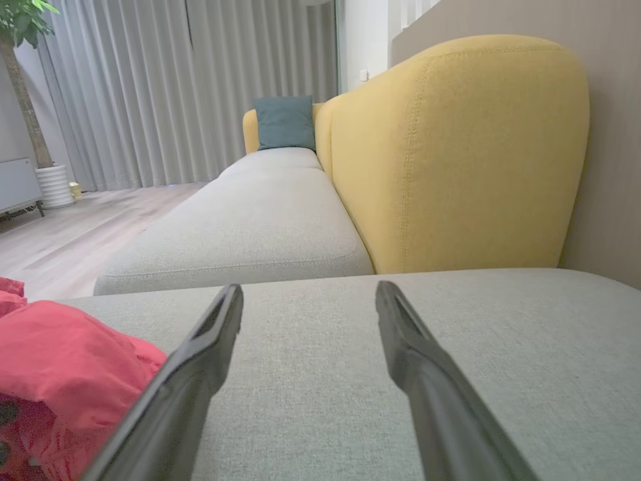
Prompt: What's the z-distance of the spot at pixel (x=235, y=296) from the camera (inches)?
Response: about 3.9 in

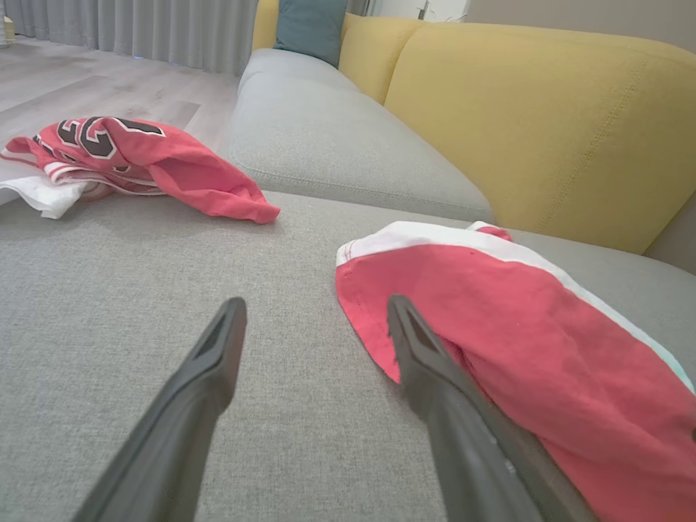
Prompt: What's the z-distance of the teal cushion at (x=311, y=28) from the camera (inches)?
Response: about 95.1 in

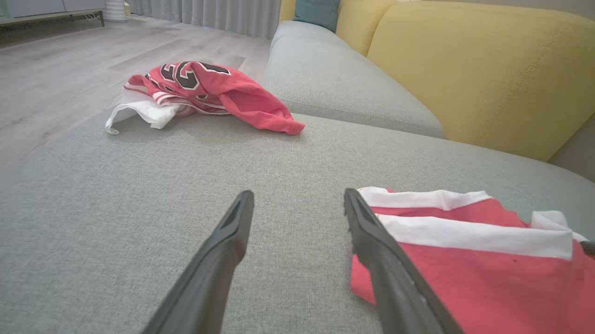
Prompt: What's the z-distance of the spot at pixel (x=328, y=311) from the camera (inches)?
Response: about 6.3 in

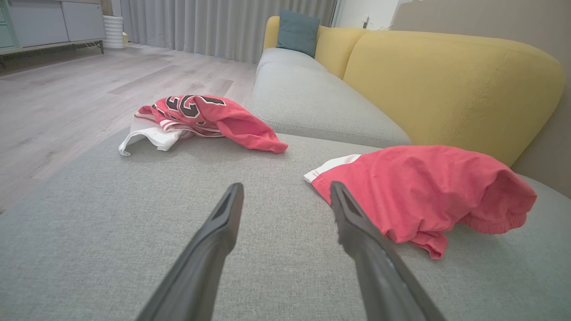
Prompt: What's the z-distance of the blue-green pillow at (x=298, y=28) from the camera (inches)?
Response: about 96.4 in

